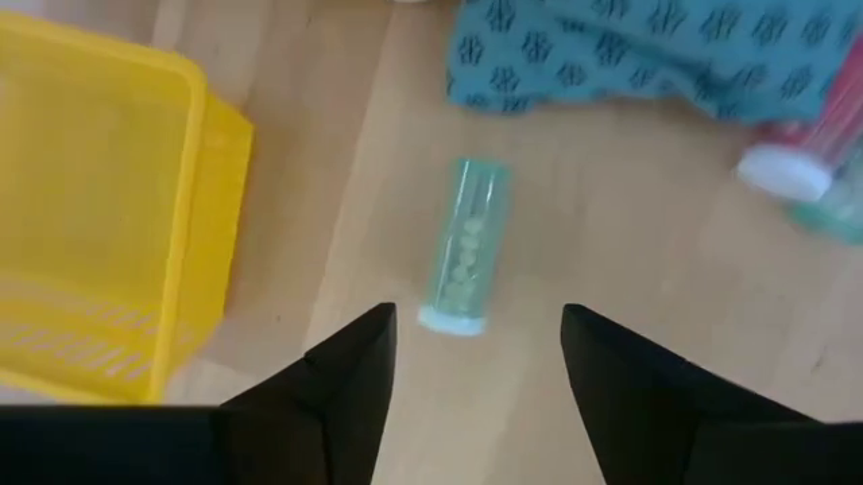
Turned upside down by a half turn, would the image show the yellow tray located at (95, 214) in its left half?
A. no
B. yes
A.
Turning the camera which way, right or left, would fail to move the yellow tray located at (95, 214) toward the centre of the frame?
A. right
B. left
A.
